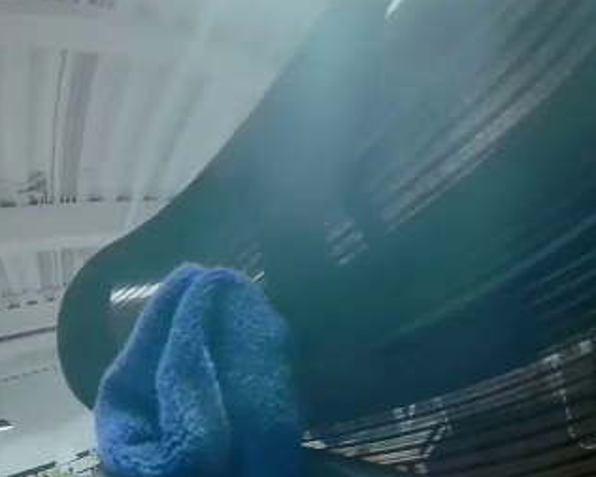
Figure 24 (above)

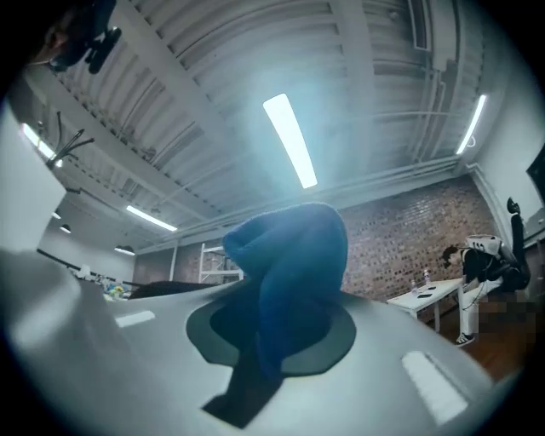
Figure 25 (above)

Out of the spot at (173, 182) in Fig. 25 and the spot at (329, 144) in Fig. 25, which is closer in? the spot at (329, 144) in Fig. 25
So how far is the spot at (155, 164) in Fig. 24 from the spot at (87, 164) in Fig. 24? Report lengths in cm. around 56 cm
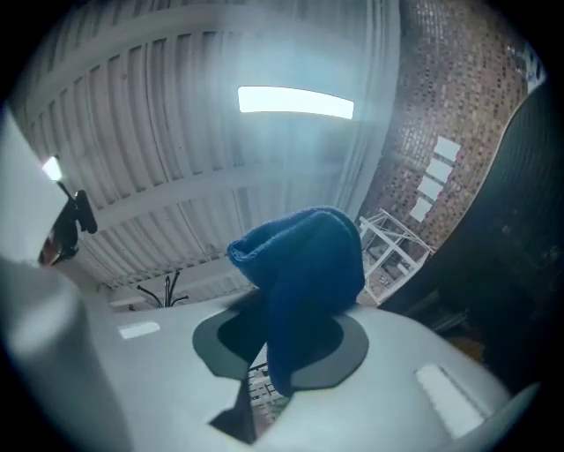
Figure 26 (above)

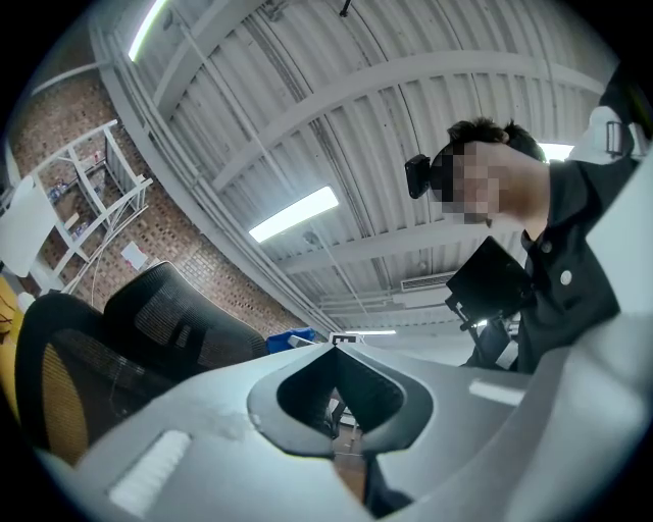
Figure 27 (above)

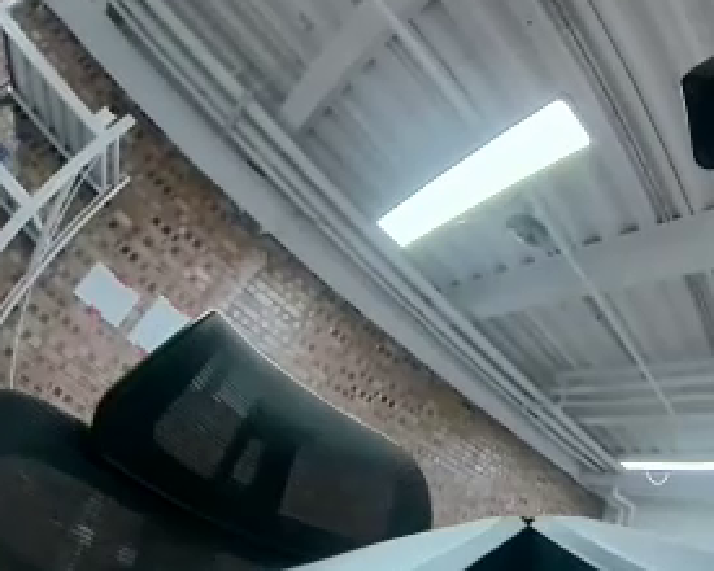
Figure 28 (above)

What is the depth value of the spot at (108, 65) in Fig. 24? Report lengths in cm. around 144 cm
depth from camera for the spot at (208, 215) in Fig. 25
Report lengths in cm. around 285 cm
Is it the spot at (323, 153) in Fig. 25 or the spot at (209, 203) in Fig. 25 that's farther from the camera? the spot at (209, 203) in Fig. 25
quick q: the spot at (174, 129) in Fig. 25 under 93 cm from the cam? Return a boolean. false
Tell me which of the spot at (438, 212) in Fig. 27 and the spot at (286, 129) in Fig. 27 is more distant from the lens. the spot at (438, 212) in Fig. 27
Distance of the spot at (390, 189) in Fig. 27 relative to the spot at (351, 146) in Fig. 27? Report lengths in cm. around 62 cm
